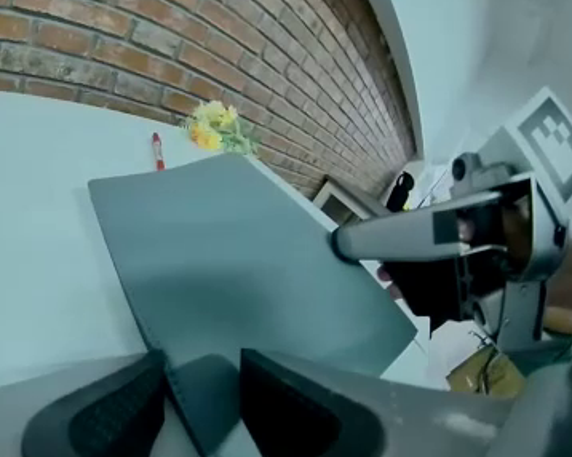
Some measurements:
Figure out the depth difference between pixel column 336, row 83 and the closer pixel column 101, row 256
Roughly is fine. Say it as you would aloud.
eighty-six centimetres
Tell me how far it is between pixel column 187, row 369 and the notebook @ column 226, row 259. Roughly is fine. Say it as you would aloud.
six centimetres
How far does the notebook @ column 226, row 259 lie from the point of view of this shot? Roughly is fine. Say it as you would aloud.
fourteen centimetres
